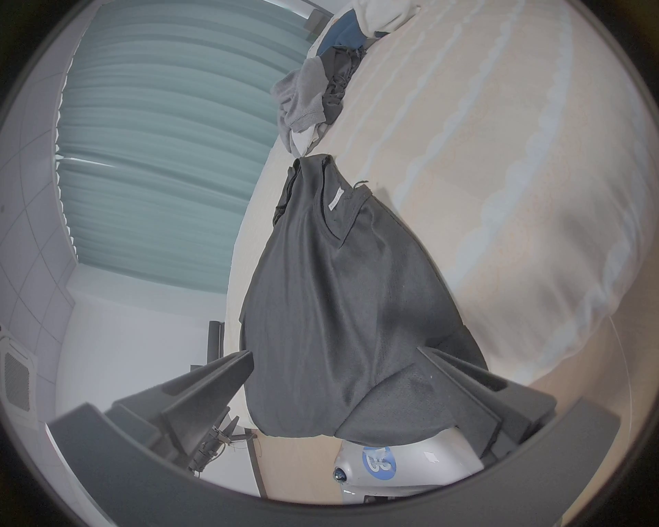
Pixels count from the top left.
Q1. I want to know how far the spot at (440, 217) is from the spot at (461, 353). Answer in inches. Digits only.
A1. 3.5

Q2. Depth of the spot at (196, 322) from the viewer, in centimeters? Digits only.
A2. 206.0

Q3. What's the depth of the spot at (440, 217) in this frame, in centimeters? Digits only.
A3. 11.0

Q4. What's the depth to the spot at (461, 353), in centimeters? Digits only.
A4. 8.2

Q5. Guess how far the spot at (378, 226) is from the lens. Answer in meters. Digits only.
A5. 0.147

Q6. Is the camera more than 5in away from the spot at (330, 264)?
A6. yep

